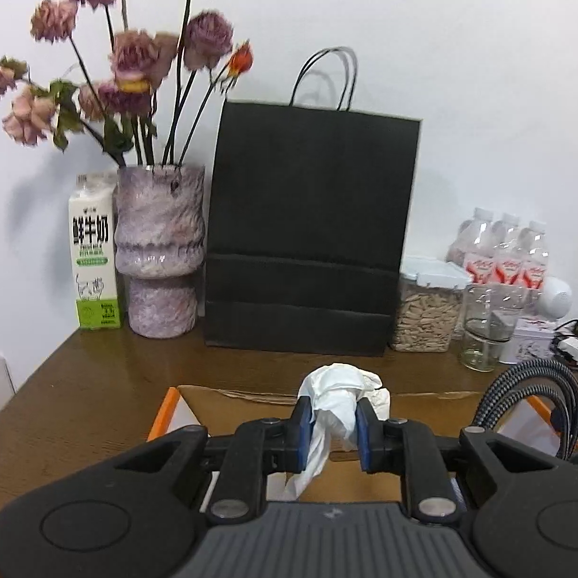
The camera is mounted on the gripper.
In this gripper camera view, is the black paper bag located at column 309, row 227 too wide to fit between fingers that open to 500 millimetres? True or false?
False.

Relative to the photo, should the crumpled white tissue be pushed down or up so it arrives at the milk carton located at column 92, row 266?
up

As seen in the frame, should the black paper bag located at column 309, row 227 be carried up or down to reach the open cardboard box located at column 242, row 396?
down

